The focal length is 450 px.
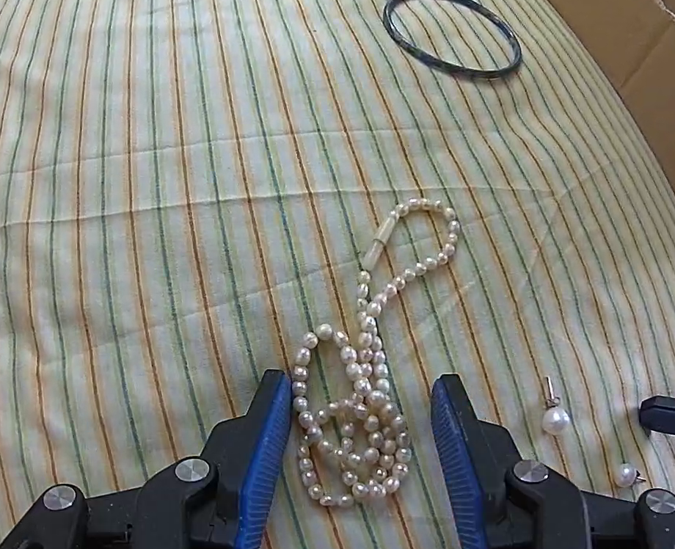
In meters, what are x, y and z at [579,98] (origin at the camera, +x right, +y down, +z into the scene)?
(0.119, -0.087, 0.189)

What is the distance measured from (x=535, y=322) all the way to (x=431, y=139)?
76 mm

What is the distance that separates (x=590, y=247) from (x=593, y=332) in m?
0.03

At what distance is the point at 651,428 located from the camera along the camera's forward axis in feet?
0.43

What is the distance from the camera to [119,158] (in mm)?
135

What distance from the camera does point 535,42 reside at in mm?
199

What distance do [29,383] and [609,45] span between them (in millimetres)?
295

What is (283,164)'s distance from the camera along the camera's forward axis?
14.4 cm

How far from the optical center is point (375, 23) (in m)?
0.18

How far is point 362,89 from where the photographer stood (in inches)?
6.37

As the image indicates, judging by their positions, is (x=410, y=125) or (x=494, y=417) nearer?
(x=494, y=417)

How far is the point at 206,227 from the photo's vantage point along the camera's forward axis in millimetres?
132

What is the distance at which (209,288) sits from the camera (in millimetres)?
126

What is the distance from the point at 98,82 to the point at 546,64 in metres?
0.20

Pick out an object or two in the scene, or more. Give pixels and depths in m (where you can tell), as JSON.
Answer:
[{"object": "pearl necklace", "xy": [356, 408]}, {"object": "box", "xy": [650, 50], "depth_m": 0.164}]

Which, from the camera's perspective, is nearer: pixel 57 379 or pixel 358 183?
pixel 57 379

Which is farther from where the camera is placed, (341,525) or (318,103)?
(318,103)

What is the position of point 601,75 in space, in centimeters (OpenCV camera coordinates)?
(14.5, -11.1, 20.3)
